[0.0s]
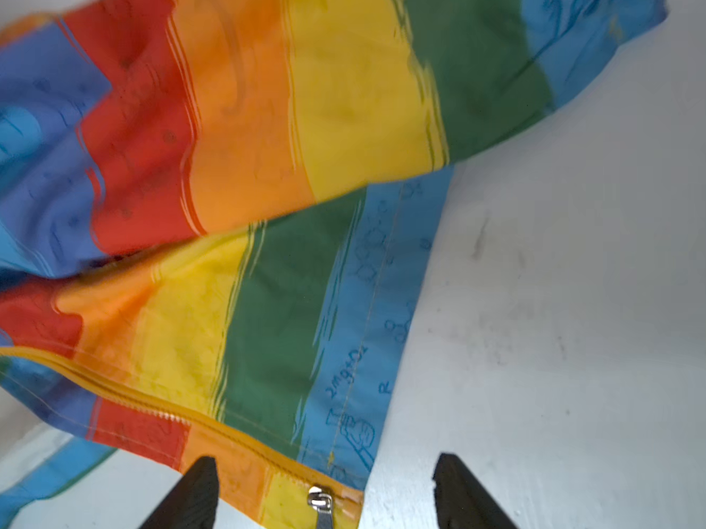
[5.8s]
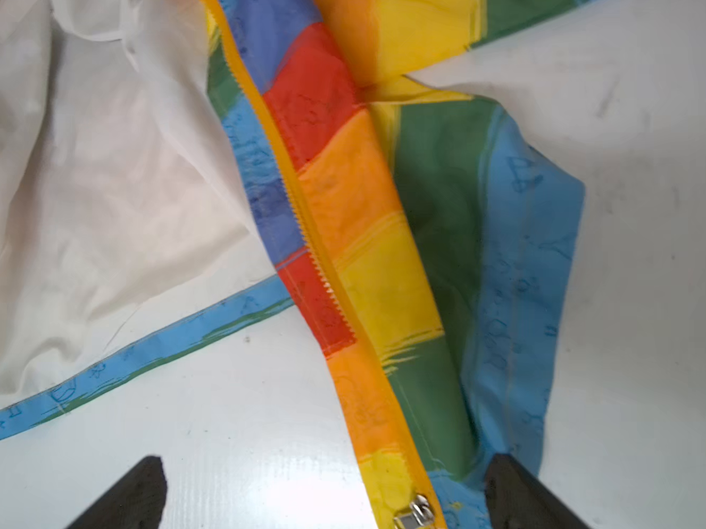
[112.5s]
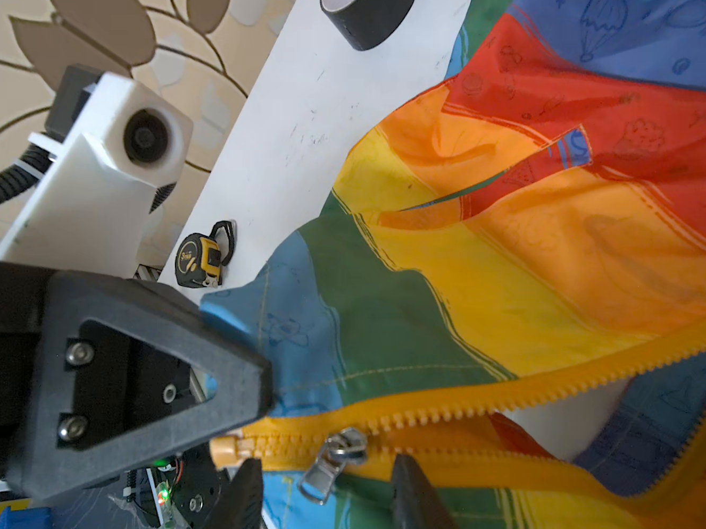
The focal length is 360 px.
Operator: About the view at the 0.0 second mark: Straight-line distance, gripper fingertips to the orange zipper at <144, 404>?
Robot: Approximately 15.7 centimetres.
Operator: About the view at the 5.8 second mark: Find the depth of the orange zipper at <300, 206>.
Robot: Approximately 20.7 centimetres.
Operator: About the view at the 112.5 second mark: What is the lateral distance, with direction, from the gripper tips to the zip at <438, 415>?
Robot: 3.4 centimetres right.
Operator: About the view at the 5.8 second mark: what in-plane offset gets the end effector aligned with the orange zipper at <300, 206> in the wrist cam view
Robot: 1.2 centimetres left; 2.7 centimetres up.
